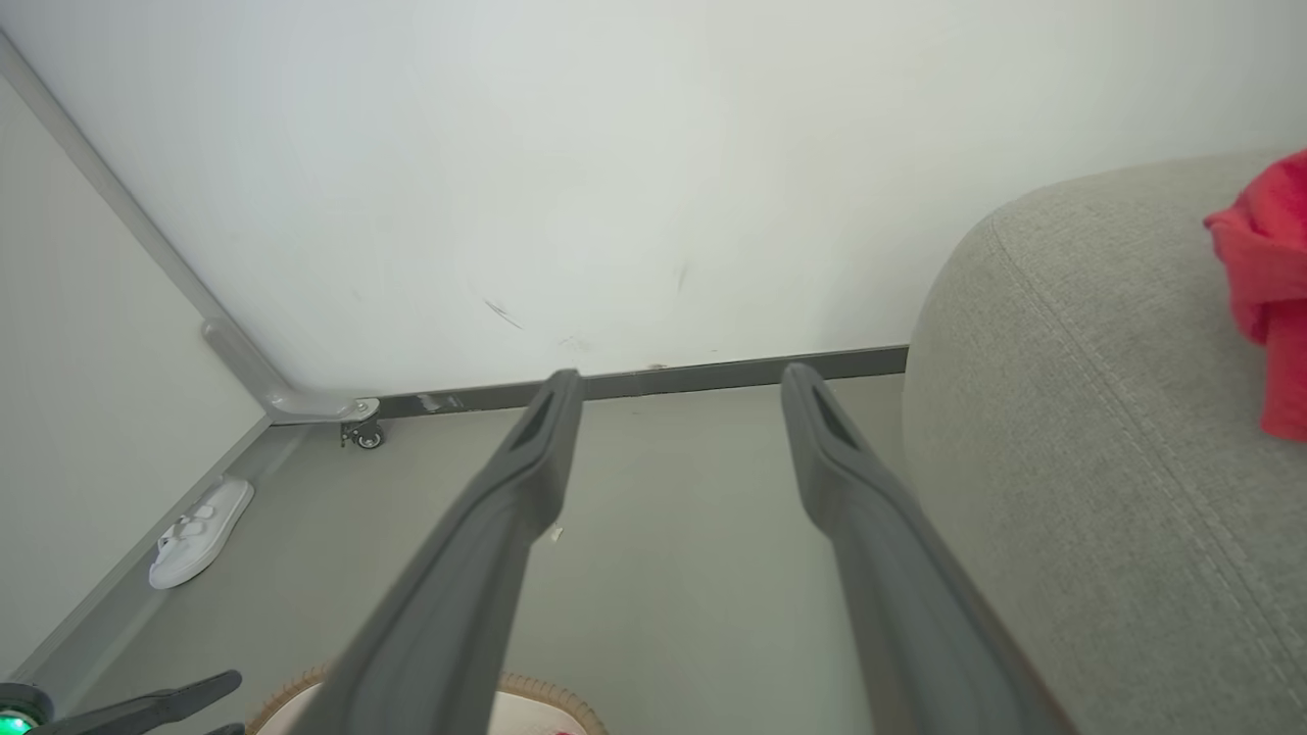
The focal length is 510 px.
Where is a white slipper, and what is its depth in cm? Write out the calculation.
Pixel: (192, 542)
Edge pixels: (182, 516), (218, 552)
Size in the image = sqrt((218 - 182)^2 + (552 - 516)^2) = 51 px
True size ≈ 6.9 cm
Depth = focal length * true size / size in the image = 510 * 6.9 / 51 = 69.0 cm
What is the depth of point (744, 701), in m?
0.420
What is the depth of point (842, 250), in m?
0.560
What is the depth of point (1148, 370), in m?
0.186
